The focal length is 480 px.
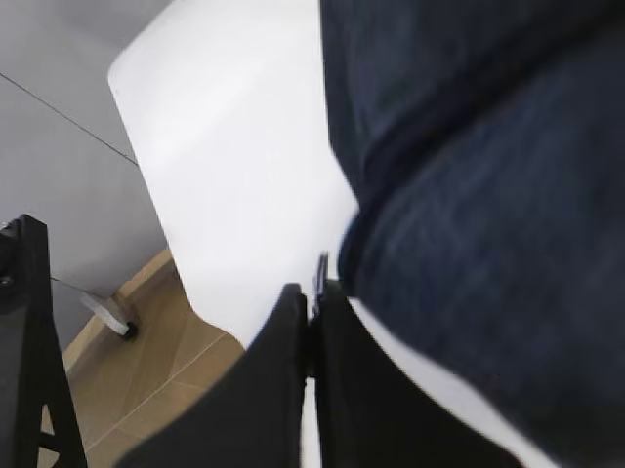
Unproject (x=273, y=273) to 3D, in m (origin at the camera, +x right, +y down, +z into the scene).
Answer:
(-0.028, 0.039, 0.322)

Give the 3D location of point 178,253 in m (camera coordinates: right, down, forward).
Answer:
(-0.110, 0.030, 0.386)

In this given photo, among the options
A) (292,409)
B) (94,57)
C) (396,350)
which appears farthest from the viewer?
(94,57)

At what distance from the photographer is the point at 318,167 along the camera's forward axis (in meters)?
0.347

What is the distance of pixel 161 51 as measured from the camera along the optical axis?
0.595 m

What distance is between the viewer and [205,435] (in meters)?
0.062

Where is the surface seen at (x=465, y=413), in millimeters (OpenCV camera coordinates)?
(69, 91, 222)

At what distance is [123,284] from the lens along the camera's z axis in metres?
1.491

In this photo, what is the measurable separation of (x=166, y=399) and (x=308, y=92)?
107.7 cm

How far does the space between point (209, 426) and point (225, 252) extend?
11.73 inches

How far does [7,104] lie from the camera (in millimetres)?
1025

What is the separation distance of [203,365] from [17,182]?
0.626m

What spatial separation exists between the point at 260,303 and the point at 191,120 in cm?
23.7

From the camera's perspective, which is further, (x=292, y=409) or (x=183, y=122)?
(x=183, y=122)

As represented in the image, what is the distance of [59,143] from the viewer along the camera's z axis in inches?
44.33

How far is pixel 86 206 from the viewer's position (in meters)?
1.268

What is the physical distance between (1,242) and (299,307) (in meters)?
0.427

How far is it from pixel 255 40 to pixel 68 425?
396 millimetres

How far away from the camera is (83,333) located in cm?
156.2

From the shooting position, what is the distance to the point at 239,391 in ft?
0.244

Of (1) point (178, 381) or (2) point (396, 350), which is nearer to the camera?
(2) point (396, 350)

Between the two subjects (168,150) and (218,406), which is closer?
(218,406)

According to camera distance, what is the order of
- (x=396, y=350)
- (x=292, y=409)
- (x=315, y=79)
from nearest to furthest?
(x=292, y=409) < (x=396, y=350) < (x=315, y=79)
